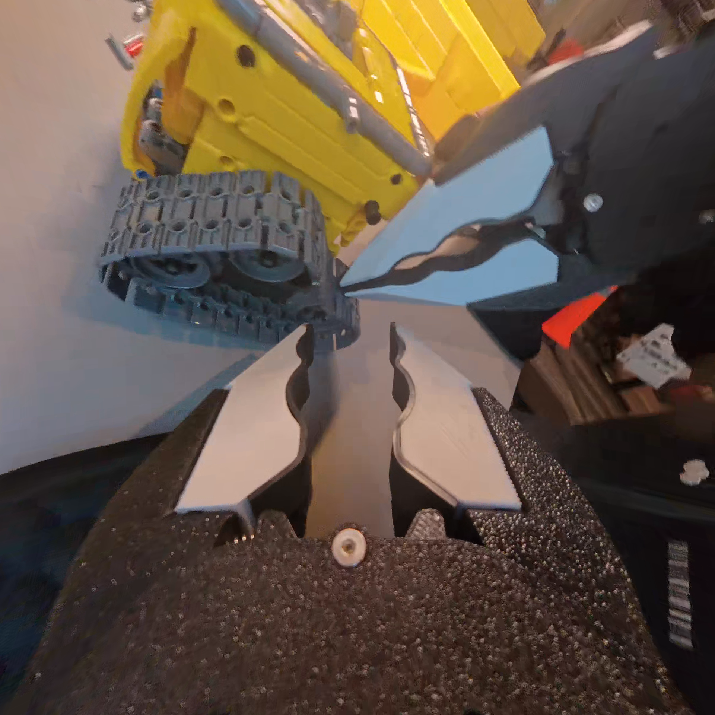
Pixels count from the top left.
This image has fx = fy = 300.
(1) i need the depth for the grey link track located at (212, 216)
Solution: 10.7 cm.
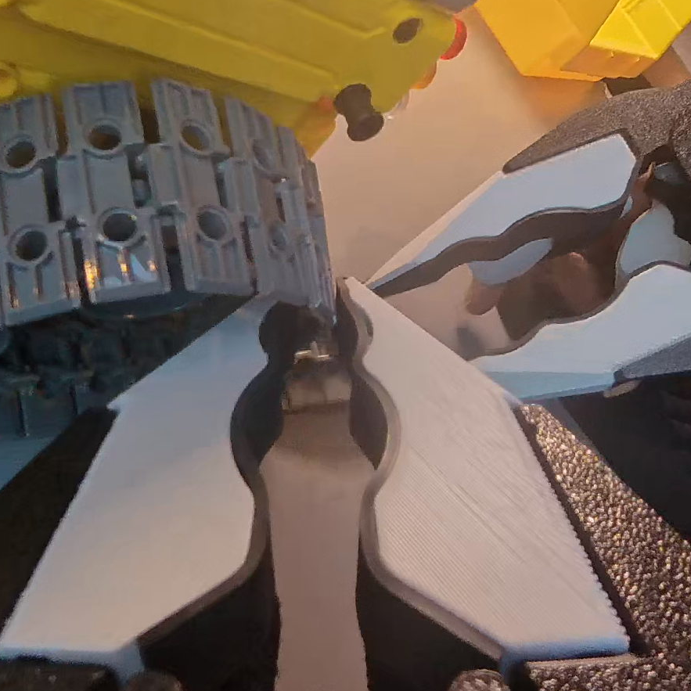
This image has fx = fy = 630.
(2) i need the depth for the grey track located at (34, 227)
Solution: 8.8 cm.
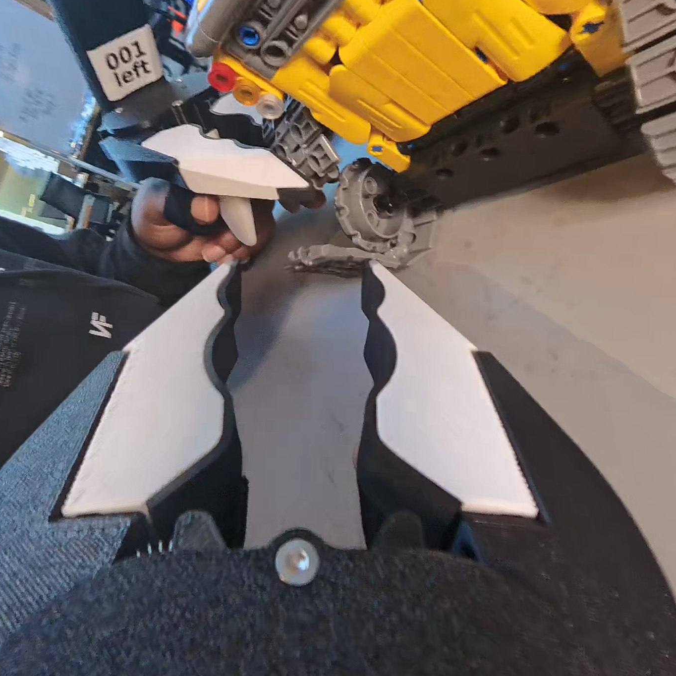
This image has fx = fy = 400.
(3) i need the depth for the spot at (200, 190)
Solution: 17.4 cm.
